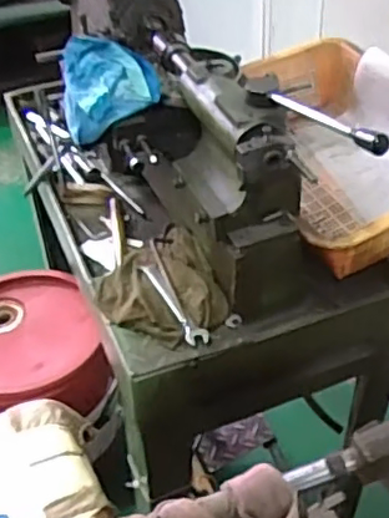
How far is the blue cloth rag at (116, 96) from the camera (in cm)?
83.6
